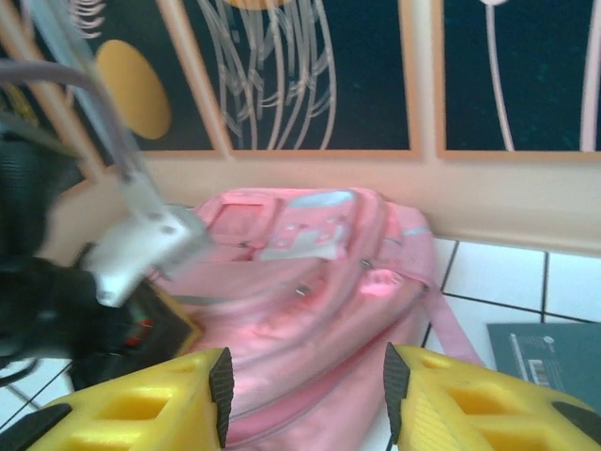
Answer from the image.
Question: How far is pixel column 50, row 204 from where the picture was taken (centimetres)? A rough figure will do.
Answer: 18

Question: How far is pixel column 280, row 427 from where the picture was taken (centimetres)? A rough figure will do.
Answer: 29

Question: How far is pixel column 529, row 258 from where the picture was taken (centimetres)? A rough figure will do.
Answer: 43

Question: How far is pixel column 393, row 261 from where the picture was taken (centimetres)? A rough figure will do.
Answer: 41

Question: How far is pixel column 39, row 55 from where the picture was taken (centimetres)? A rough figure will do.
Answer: 63

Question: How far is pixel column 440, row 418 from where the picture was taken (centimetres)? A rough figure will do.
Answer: 6

